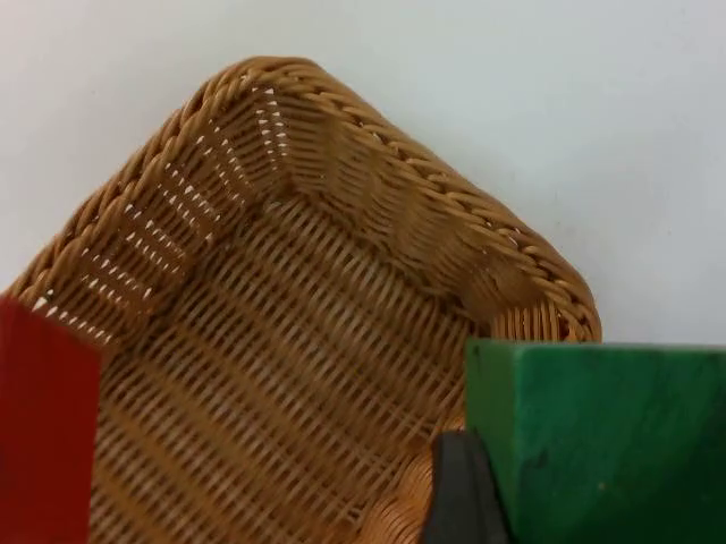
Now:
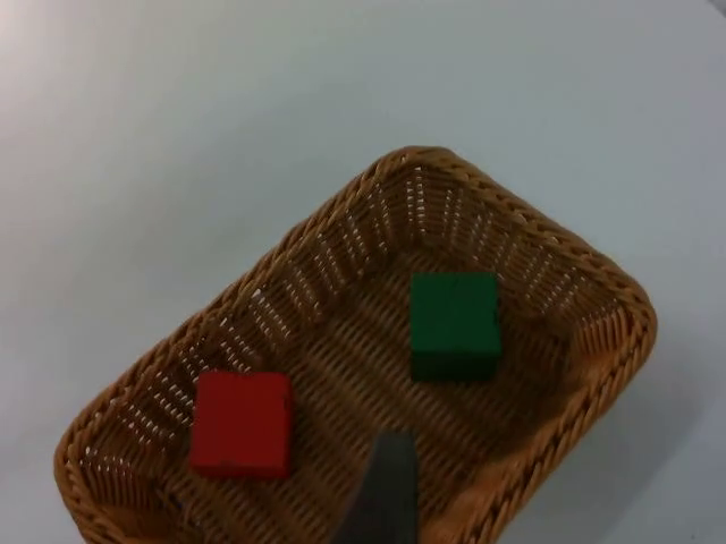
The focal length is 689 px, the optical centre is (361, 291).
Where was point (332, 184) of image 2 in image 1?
[174, 94]
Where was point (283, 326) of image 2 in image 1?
[97, 333]
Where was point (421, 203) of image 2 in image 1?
[283, 138]
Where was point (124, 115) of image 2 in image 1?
out of view
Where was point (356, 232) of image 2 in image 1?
[190, 191]
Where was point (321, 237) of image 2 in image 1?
[131, 209]
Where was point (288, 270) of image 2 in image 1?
[86, 263]
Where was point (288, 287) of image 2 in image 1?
[93, 283]
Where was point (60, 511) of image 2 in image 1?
out of view
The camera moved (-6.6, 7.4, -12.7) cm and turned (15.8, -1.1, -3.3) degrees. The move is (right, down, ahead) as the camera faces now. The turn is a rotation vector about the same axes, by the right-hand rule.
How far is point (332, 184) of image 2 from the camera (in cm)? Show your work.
Same point in image 1: (174, 94)
Lens distortion: small
With the camera's turn undone = (174, 94) rotated by (-15.8, 1.1, 3.3) degrees = (201, 280)
Disparity in x = 201 - 332 = -131 px
Pixels from centre = 201 - 361 = -160 px
Depth = (focal length * move right - pixels from centre * move ahead) / disparity = (689 * (-6.6) - (-160) * (-12.7)) / (-131) = (-4547.4 - 2032) / (-131) = -6579.4 / (-131) = 50.2 cm
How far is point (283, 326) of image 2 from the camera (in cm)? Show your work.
Same point in image 1: (97, 333)
Lens distortion: small
With the camera's turn undone = (97, 333) rotated by (-15.8, 1.1, 3.3) degrees = (91, 515)
Disparity in x = 91 - 283 = -192 px
Pixels from centre = 91 - 361 = -270 px
Depth = (focal length * move right - pixels from centre * move ahead) / disparity = (689 * (-6.6) - (-270) * (-12.7)) / (-192) = (-4547.4 - 3429) / (-192) = -7976.4 / (-192) = 41.5 cm
